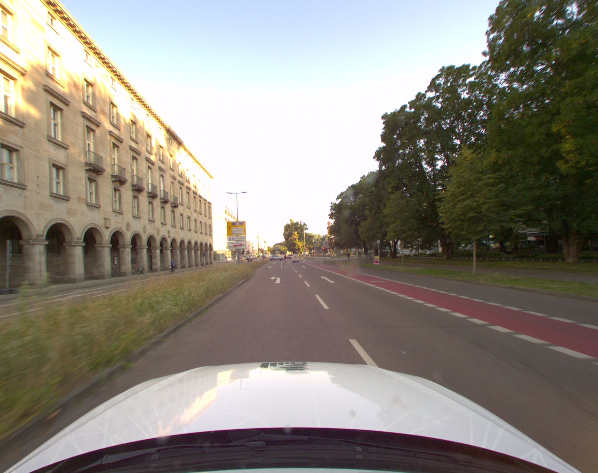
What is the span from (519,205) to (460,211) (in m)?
3.58

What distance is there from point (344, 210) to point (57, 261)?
39.6m

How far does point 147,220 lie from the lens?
109ft

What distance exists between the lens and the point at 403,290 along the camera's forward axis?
11777 mm

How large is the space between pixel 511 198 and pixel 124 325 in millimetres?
19450

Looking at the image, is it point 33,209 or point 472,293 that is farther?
point 33,209

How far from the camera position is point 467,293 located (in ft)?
35.8

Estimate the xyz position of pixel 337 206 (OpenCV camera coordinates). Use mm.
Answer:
(7461, -5766, 58950)

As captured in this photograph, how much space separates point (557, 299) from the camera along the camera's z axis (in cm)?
948

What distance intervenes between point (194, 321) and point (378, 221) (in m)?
38.9

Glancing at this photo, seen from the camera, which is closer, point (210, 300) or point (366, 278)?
point (210, 300)

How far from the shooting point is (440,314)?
7144mm

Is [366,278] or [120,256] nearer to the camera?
[366,278]

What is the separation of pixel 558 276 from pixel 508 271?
4024mm

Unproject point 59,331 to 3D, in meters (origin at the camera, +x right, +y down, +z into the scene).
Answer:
(-3.39, 1.32, 3.74)

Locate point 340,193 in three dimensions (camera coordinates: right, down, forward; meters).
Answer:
(7.91, -8.10, 57.29)

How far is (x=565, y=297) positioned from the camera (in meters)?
9.90

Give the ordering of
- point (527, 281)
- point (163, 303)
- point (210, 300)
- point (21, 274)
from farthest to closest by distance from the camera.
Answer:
point (21, 274)
point (527, 281)
point (210, 300)
point (163, 303)

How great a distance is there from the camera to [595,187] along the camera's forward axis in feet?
57.3

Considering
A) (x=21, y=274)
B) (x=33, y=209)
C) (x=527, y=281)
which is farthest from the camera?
(x=21, y=274)

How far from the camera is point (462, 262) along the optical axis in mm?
27021

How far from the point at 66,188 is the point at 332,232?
43335mm

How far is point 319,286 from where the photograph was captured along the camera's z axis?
13.5 m
